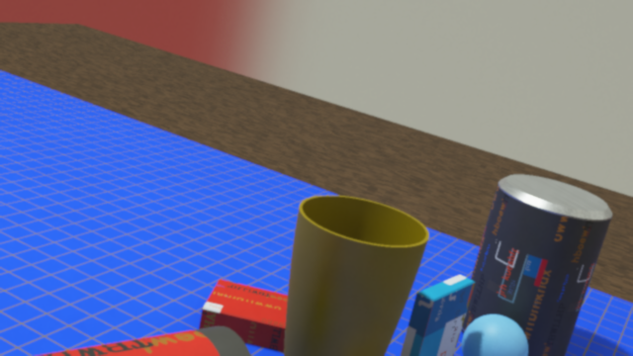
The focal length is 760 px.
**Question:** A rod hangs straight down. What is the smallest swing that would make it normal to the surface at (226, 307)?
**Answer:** Roughly 1 degree

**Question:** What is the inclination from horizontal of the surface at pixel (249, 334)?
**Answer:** Roughly 90 degrees

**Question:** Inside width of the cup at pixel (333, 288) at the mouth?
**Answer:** Roughly 6.4 cm

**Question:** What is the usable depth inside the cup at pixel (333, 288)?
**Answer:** Roughly 10.2 cm

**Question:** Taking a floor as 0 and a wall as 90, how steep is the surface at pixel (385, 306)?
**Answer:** Roughly 84 degrees

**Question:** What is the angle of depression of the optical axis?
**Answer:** Roughly 16 degrees

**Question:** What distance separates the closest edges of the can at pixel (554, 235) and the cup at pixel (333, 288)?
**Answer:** Roughly 10.5 cm

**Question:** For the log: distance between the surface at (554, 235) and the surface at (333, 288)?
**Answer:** Roughly 17.5 cm

